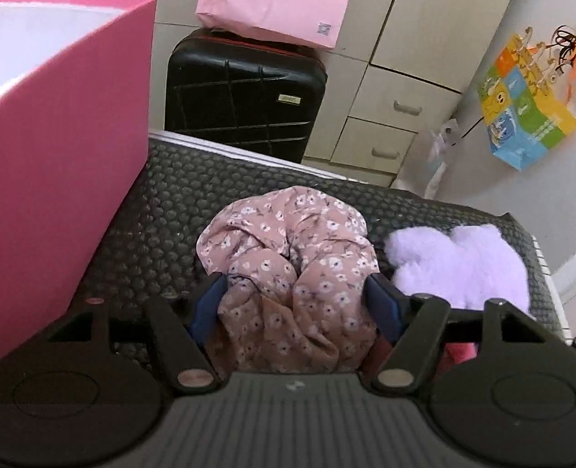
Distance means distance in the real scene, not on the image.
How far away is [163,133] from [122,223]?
0.303 ft

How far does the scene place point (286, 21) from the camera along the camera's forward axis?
62.7cm

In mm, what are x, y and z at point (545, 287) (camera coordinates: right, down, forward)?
(228, 54, 239)

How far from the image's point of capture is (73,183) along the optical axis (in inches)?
4.84

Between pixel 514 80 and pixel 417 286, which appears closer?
pixel 417 286

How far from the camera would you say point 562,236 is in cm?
53.4

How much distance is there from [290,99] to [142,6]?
61.0 cm

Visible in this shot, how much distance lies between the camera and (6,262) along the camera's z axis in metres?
0.085

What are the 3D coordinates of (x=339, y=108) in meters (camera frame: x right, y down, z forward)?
(0.158, -0.381, 0.986)

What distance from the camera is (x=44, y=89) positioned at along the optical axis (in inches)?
3.16

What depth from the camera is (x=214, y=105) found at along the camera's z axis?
2.302ft

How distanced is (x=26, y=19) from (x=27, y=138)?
0.137 metres

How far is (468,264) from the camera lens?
17.6cm

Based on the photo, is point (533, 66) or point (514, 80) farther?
point (514, 80)

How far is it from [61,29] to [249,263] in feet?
0.562

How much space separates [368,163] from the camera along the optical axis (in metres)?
1.170

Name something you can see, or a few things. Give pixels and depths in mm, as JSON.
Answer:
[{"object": "black bubble mat", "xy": [179, 201], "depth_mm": 202}, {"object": "tall pink box", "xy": [37, 173], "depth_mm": 93}, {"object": "floral pink cloth", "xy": [288, 232], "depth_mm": 155}, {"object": "black suitcase", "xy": [242, 96], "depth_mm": 688}, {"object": "lilac plush", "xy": [458, 264], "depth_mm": 175}]

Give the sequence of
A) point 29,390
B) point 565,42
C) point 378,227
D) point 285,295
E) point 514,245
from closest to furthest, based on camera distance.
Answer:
point 29,390
point 285,295
point 378,227
point 514,245
point 565,42
